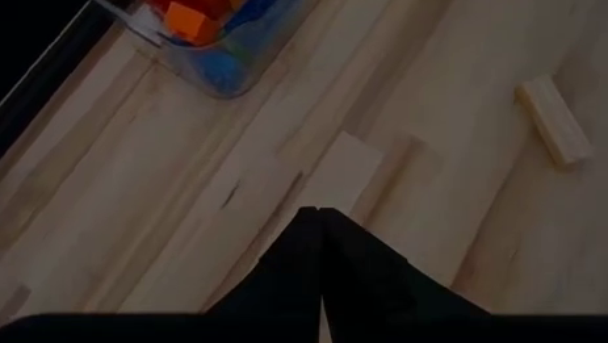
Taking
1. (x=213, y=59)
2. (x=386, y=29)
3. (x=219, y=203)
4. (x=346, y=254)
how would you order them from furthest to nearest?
(x=386, y=29) → (x=219, y=203) → (x=213, y=59) → (x=346, y=254)

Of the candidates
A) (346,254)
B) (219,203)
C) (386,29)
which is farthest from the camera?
(386,29)

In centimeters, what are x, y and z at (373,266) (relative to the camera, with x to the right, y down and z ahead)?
(1.2, 1.6, 7.4)

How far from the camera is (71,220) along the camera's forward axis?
0.367 meters

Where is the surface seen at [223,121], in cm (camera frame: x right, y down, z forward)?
(-7.4, -4.6, 38.8)

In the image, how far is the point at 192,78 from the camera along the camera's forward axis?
38.1cm

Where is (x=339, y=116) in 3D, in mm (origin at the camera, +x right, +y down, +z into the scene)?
(31, -50, 386)

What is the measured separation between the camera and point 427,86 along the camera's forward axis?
391 mm

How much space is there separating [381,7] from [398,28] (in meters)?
0.029

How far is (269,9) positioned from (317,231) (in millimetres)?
298

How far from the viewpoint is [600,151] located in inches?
14.46

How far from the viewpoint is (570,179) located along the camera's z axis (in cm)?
36.1

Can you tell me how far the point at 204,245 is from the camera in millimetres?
357

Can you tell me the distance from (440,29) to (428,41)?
0.059 feet

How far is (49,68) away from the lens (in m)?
0.394

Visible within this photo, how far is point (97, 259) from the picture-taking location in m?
0.357

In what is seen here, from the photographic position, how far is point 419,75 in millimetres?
394

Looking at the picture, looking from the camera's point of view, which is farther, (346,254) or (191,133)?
(191,133)

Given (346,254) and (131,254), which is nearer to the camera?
(346,254)

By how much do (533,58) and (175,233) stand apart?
1.178ft

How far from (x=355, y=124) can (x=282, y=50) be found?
103 mm

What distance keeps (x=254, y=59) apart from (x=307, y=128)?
77 millimetres
